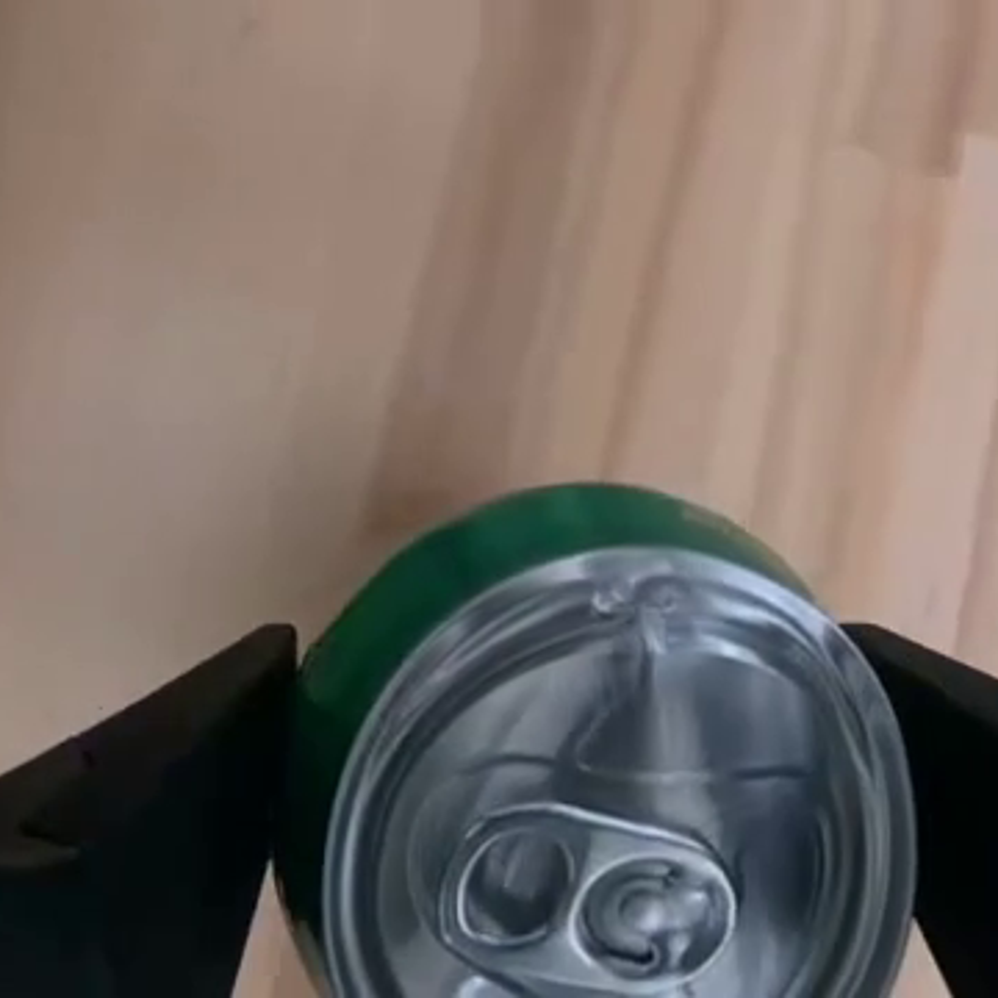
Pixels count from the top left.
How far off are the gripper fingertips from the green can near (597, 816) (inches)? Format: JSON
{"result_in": 1.3}
